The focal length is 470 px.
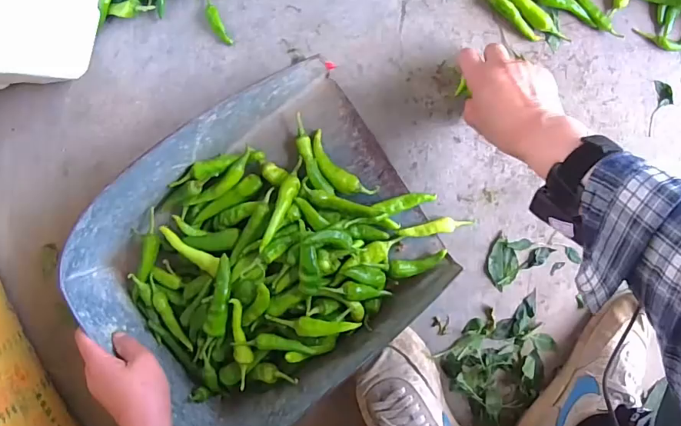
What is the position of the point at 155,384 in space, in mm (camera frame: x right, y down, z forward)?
(-165, 135, 366)

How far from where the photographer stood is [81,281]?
41.6cm

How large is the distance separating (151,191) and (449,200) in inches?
12.06

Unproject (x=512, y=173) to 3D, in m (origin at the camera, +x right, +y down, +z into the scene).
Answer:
(0.181, -0.047, 0.484)

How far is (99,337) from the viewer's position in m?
0.389

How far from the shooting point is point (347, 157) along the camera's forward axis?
0.479m

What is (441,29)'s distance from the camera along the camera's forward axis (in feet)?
1.518

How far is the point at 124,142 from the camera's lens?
1.602ft

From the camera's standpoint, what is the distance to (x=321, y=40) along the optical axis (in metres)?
0.469

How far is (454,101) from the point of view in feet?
1.559

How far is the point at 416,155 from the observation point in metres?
0.484

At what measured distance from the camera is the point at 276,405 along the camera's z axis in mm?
447

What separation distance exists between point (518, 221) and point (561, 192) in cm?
15.5

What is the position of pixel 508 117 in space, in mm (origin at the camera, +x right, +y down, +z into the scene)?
(136, -84, 375)
